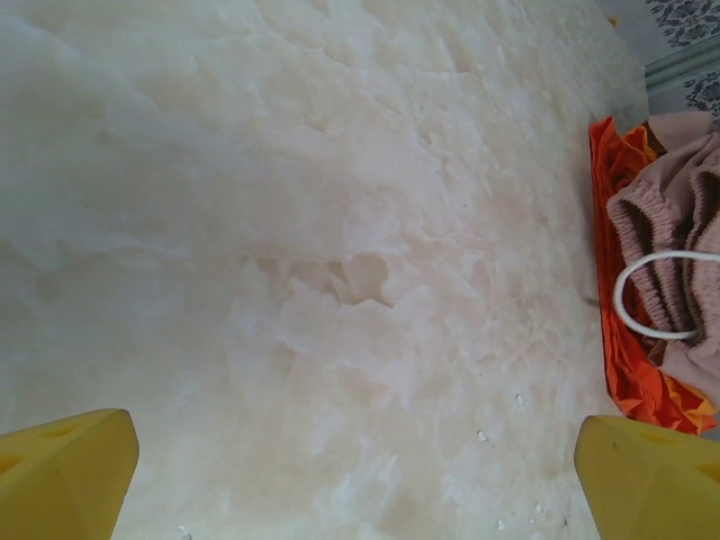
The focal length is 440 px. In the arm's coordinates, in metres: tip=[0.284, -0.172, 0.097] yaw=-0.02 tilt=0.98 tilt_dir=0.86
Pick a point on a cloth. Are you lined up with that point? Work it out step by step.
Cloth: at (648, 396)
Spot straight below the gripper: (189, 413)
Error right in the image ≈ 0.415 m
Error up in the image ≈ -0.003 m
Image right, in the arm's axes = (cos(yaw), sin(yaw)) = (cos(-0.02), sin(-0.02)) = (1.000, -0.020)
Image up, in the arm's axes = (-sin(yaw), cos(yaw)) = (0.020, 1.000)
Move = error right × image right + error up × image up = 0.415 × (1.000, -0.020) + (-0.003) × (0.020, 1.000) = (0.415, -0.011) m
Target = tip + move = (0.284, -0.172) + (0.415, -0.011) = (0.699, -0.183) m
Distance to move = √(0.415² + (-0.011)²) = 0.415 m
Lined up (within 0.02 m)? 0.415 ≥ 0.02, so no
